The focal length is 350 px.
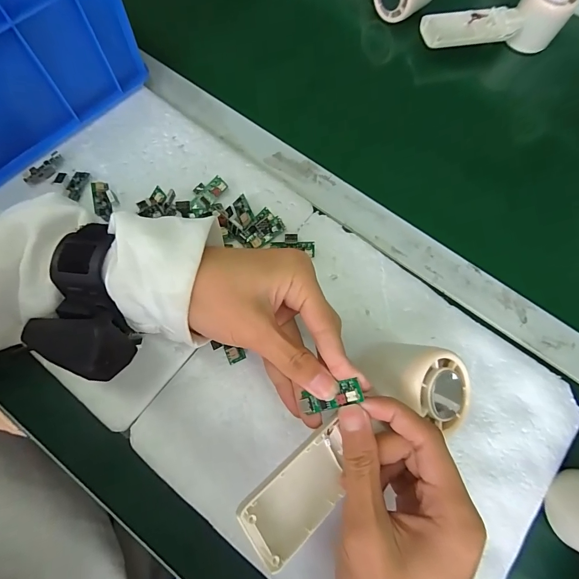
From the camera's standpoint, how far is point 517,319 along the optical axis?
0.322 m

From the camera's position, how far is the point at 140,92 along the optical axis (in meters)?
0.347

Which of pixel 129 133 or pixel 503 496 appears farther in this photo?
pixel 129 133

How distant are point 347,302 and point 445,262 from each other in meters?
0.105

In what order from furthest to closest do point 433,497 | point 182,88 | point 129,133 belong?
point 182,88 → point 129,133 → point 433,497

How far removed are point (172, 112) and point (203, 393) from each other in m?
0.276

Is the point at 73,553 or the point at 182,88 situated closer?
the point at 73,553

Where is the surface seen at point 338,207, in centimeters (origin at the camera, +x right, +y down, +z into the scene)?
(4.7, -8.0, 34.3)

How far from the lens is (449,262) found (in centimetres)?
33.4

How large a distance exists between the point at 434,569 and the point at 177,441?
18.1 centimetres

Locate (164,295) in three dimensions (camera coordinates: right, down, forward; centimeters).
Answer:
(-7.0, 0.3, 19.3)

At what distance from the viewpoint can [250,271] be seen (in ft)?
0.668

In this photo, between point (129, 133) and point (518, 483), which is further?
point (129, 133)

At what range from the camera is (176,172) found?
325 millimetres

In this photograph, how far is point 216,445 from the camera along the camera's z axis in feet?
0.876

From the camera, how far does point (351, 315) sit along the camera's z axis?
30.2cm

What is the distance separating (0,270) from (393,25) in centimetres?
49.7

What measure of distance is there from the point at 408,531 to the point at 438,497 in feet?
0.078

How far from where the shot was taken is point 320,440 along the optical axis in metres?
0.209

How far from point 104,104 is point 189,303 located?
0.887 ft

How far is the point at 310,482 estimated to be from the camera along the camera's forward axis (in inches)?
8.61

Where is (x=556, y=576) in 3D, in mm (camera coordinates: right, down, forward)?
(190, 205, 268)

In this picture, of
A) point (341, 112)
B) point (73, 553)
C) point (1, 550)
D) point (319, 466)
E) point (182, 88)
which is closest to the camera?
point (319, 466)
